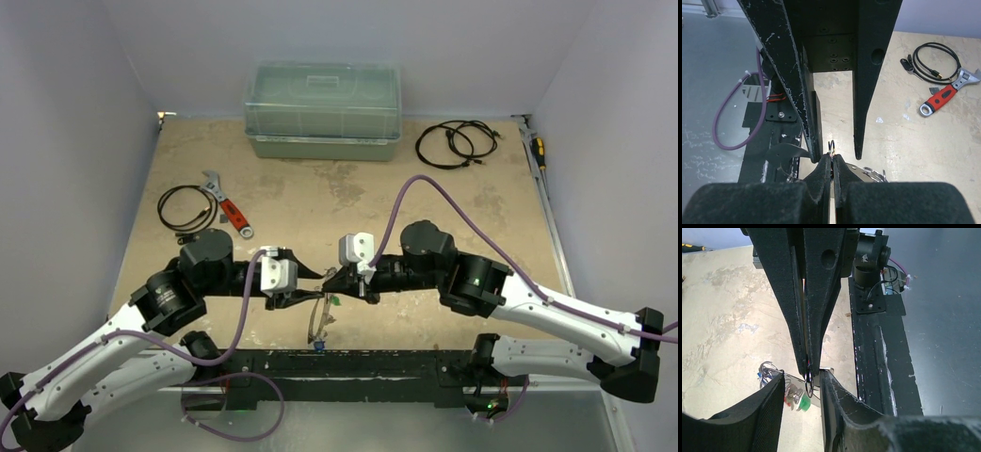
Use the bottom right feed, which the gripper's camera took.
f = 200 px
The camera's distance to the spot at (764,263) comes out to 3.9 inches.
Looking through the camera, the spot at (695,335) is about 19.9 inches away.
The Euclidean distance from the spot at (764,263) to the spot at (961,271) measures 22.6 inches.
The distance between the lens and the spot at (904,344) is 17.3 inches.
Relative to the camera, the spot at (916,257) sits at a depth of 22.3 inches.
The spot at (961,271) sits 20.7 inches from the camera.
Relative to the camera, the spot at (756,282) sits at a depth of 22.9 inches.
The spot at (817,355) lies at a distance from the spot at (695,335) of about 20.3 inches.
